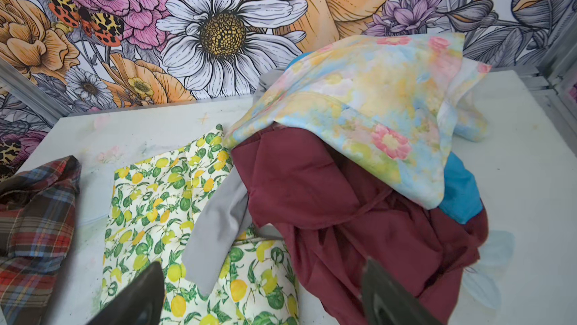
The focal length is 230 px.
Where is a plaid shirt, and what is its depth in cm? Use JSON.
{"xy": [9, 233], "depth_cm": 36.6}
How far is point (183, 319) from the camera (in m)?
0.288
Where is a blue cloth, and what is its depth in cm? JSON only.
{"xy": [461, 205], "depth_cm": 24.3}
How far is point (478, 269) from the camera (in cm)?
25.2
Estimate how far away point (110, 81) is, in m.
0.599
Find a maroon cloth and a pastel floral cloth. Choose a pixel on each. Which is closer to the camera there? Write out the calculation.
Maroon cloth: pixel (342, 219), depth ≈ 21.6 cm
Pastel floral cloth: pixel (373, 92), depth ≈ 26.9 cm
Compare the depths: 21.6 < 26.9
Closer to the camera: maroon cloth
